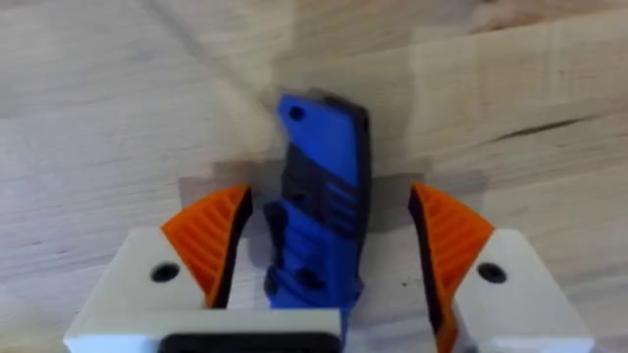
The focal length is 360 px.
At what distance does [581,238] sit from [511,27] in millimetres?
149

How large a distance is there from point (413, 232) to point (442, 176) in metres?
0.04

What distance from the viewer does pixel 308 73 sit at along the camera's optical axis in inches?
6.91

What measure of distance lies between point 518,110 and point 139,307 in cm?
19.8

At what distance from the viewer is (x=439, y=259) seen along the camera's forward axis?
130 mm

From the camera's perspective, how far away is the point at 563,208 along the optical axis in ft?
0.73

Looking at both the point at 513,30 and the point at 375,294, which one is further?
the point at 375,294

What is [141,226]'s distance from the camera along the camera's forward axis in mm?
199

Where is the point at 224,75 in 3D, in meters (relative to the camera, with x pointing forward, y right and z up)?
(0.172, -0.045, 0.046)

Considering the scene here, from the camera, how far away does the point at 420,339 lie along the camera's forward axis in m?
0.26

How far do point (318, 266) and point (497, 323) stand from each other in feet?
0.34

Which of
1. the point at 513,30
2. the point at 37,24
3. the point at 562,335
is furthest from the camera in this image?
the point at 513,30

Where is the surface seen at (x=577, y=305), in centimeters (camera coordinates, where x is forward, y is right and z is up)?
(25.7, 18.6, -9.6)

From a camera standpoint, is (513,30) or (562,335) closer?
(562,335)

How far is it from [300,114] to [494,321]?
12.4 cm

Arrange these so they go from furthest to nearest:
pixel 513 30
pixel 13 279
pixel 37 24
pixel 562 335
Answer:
pixel 13 279 → pixel 513 30 → pixel 37 24 → pixel 562 335

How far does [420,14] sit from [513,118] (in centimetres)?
7.8

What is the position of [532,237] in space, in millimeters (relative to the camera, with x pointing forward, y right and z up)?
(229, 137, -43)

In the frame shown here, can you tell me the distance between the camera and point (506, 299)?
10.7 centimetres

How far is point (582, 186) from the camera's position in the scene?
21.8 cm

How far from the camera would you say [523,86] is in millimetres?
189

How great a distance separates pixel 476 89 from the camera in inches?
7.37
